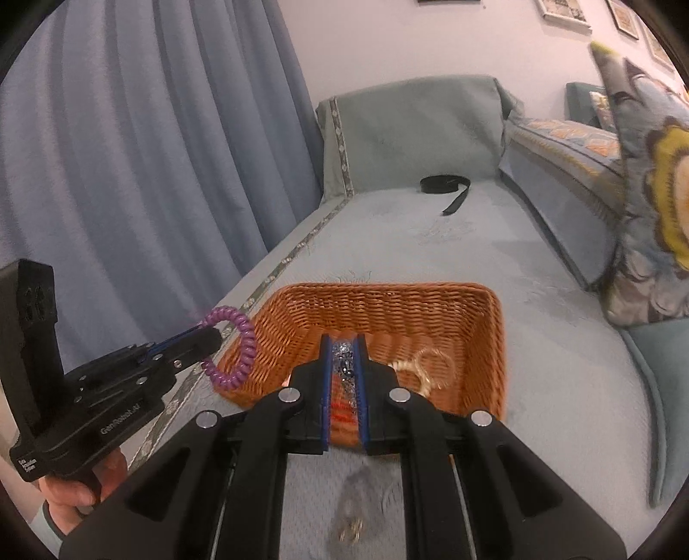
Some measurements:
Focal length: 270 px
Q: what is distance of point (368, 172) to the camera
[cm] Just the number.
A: 101.4
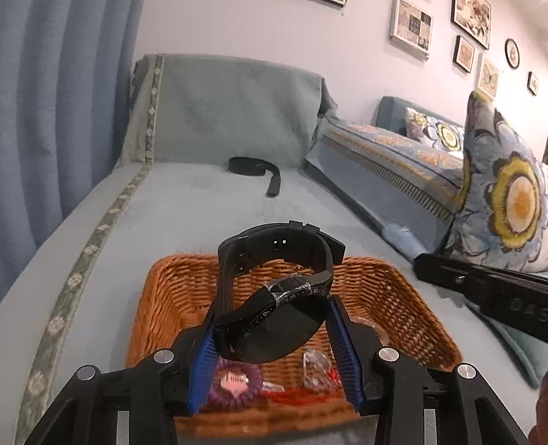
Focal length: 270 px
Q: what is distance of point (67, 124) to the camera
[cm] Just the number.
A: 50.3
